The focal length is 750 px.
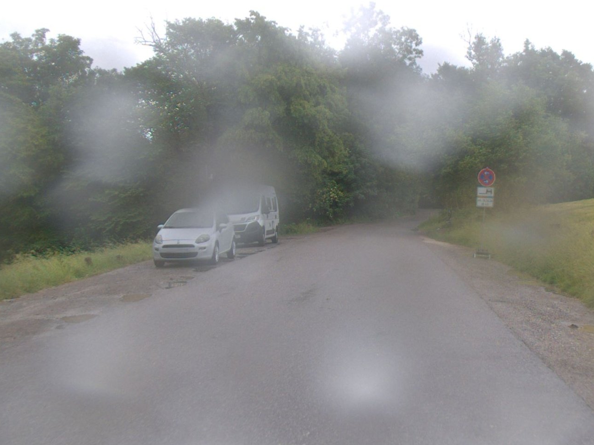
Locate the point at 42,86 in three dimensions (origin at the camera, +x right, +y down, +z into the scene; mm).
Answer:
(-18582, -9524, 56325)

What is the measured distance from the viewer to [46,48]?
5639 centimetres

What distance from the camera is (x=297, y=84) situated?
4817cm

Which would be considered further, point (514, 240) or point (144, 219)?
point (144, 219)

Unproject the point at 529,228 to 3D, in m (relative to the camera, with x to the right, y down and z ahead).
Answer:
(7.26, 0.17, 22.81)

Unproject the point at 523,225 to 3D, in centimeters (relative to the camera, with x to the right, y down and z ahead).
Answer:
(739, 11, 2393)

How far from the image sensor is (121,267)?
66.4 ft

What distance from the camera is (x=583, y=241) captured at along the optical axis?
1464 cm

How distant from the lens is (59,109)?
51.2 metres

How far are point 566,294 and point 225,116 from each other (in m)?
39.8

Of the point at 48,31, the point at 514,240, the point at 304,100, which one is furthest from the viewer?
the point at 48,31

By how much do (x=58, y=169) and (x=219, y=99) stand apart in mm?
12070

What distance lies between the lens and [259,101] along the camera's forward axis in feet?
155

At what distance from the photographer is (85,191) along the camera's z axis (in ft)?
175

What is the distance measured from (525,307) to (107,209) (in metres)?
40.9

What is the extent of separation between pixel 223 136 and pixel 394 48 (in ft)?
106

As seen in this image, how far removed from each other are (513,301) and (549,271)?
5660 millimetres

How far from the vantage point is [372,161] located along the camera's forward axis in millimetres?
65605

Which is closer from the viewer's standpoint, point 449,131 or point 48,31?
point 449,131

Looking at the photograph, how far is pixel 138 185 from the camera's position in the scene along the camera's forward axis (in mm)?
49757

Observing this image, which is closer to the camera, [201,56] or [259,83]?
[259,83]

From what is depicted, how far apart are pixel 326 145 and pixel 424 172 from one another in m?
12.9

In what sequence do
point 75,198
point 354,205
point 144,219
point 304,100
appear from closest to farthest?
point 304,100
point 144,219
point 75,198
point 354,205
